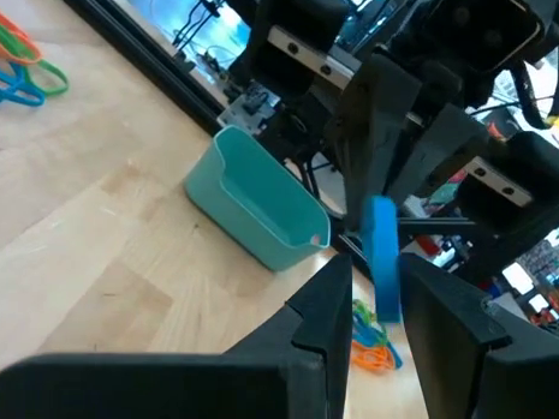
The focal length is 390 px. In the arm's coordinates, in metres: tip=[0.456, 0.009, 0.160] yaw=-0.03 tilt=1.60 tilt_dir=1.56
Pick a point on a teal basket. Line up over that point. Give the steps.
Teal basket: at (243, 189)
Spot straight below the gripper: (372, 274)
Offset right in the picture ≈ -0.032 m
Offset up in the picture ≈ 0.330 m
Picture right, in the arm's axes = (cos(yaw), sin(yaw)) = (cos(-0.03), sin(-0.03)) = (1.000, -0.030)
Picture up, in the arm's axes = (-sin(yaw), cos(yaw)) = (0.030, 1.000)
Move = offset right * picture right + offset up * picture up = -0.032 * (1.000, -0.030) + 0.330 * (0.030, 1.000) = (-0.022, 0.331) m
Target = tip + move = (0.456, 0.009) + (-0.022, 0.331) = (0.434, 0.340) m
Length of the move = sqrt((-0.022)^2 + 0.331^2) = 0.332 m
Lined up before moving (within 0.02 m)? 0.332 >= 0.02, so no
